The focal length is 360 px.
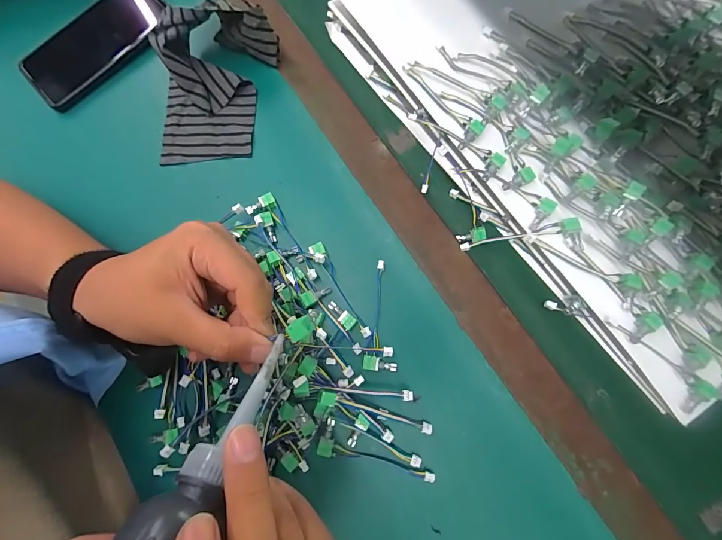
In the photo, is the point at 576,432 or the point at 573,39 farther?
the point at 573,39

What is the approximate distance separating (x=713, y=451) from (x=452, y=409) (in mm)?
218

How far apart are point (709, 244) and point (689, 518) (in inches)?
8.67

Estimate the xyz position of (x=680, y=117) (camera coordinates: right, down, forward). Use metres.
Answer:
(0.273, -0.131, 0.308)

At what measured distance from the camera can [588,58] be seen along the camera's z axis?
0.31 m

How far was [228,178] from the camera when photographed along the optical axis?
0.36 meters

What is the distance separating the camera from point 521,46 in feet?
1.07

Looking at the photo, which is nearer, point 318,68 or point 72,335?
point 72,335

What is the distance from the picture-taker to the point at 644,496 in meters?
0.28

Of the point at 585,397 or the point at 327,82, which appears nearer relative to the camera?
the point at 585,397

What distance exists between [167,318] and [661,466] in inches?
15.54

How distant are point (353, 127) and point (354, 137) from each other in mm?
13

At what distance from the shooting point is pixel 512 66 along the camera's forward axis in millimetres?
323

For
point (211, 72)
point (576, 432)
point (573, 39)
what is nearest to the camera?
point (576, 432)

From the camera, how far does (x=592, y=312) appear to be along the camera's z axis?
29.9cm

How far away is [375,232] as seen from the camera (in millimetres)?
332

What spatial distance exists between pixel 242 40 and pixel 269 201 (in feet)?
0.55

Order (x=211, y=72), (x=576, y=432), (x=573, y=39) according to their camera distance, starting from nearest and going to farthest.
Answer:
(x=576, y=432) → (x=573, y=39) → (x=211, y=72)

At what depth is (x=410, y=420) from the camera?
0.29 metres

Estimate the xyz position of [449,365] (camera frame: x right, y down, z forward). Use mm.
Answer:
(74, 81, 300)

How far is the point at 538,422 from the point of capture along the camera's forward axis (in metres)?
0.29

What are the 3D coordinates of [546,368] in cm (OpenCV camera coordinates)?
(15.7, 8.3, 30.2)

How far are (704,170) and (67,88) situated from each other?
604 mm
